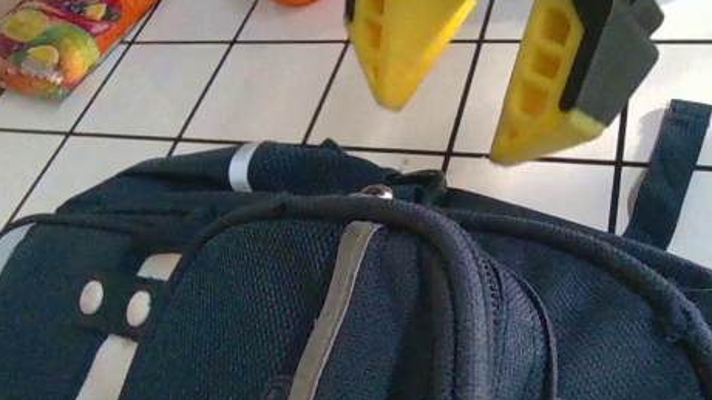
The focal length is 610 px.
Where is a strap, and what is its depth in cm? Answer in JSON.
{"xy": [660, 200], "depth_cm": 32.2}
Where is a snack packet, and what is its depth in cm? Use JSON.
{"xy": [59, 33], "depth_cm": 47.8}
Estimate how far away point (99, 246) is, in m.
0.279
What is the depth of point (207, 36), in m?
0.490
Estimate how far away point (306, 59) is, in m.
0.448
